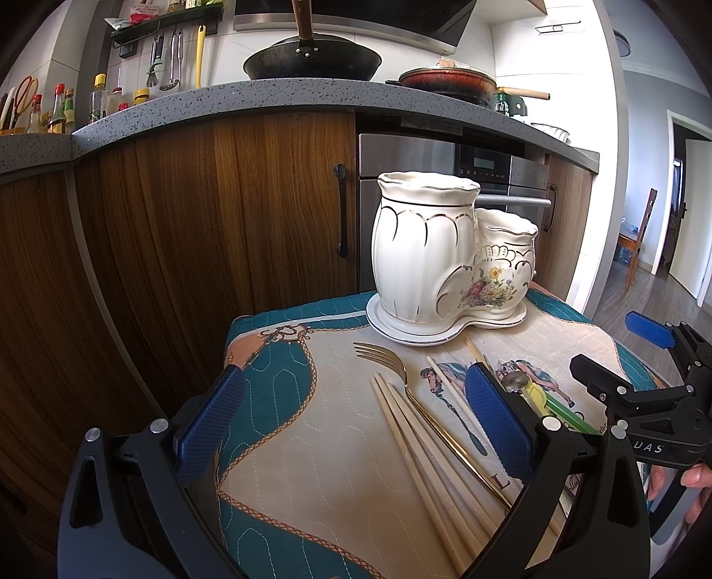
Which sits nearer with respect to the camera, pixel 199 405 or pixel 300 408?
pixel 199 405

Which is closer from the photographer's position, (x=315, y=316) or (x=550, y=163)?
(x=315, y=316)

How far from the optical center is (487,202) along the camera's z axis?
484mm

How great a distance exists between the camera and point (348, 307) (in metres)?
0.31

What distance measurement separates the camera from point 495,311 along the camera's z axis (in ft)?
0.81

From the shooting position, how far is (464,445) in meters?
0.16

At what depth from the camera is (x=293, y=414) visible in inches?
7.37

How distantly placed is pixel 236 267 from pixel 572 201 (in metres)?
1.05

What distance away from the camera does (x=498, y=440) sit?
0.07 meters

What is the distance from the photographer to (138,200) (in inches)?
11.58

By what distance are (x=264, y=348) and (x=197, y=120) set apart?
1.042 ft

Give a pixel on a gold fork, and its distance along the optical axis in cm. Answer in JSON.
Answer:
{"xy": [387, 361], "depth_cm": 24.0}

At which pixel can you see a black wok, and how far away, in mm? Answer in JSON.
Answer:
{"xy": [312, 60], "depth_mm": 430}

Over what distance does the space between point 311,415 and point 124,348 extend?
0.43 meters

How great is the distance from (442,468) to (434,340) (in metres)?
0.11

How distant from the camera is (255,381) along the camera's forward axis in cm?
21.1

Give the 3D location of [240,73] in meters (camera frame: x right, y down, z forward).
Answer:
(-0.377, -0.734, 0.644)

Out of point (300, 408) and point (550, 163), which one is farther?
point (550, 163)

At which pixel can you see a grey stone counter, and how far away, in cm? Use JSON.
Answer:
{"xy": [267, 96], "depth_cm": 28.4}

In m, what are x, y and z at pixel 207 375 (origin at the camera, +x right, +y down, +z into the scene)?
(-0.283, 0.162, 0.466)
